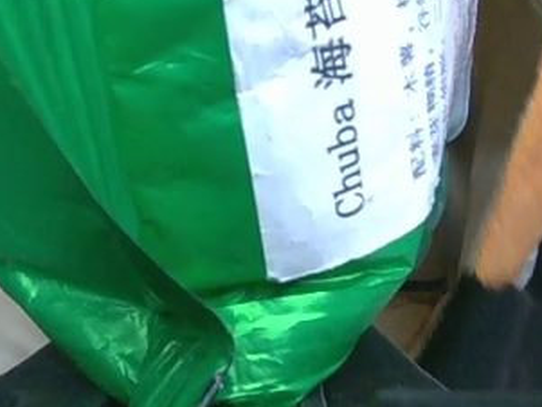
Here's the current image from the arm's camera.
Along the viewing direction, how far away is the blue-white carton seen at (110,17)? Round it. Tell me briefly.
I can't see the blue-white carton here.
Find the real distance, not the image one, between the spot at (265,137) and the spot at (166,312). Round it. Tell me briefly.
They're about 2 cm apart.
Can you tell how far the spot at (252,339) is from the camera? Round it. Tell me briefly.
It's 8 cm away.
Point to a chip bag.
(90,0)
